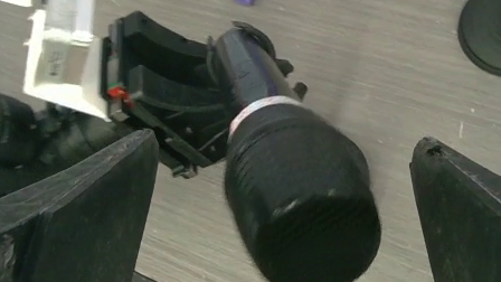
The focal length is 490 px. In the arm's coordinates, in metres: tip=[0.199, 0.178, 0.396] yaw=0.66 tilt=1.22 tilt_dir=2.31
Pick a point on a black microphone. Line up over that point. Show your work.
Black microphone: at (299, 195)
Spot straight below the gripper: (364, 222)
Error right in the picture ≈ 0.009 m (as if seen from straight overhead; perspective puts the point's pixel left of the landing spot)
Error up in the picture ≈ -0.017 m (as if seen from straight overhead; perspective puts the point's pixel above the landing spot)
Picture right, in the arm's axes = (cos(yaw), sin(yaw)) = (cos(0.66), sin(0.66)) = (0.790, 0.613)
Picture up, in the arm's axes = (-sin(yaw), cos(yaw)) = (-0.613, 0.790)
Move = error right × picture right + error up × picture up = 0.009 × (0.790, 0.613) + (-0.017) × (-0.613, 0.790) = (0.018, -0.008) m
Target = tip + move = (0.199, 0.178) + (0.018, -0.008) = (0.217, 0.170) m
Length of the move = √(0.018² + (-0.008)²) = 0.01970 m
Lined up already (within 0.02 m)? 0.01970 < 0.02, so yes
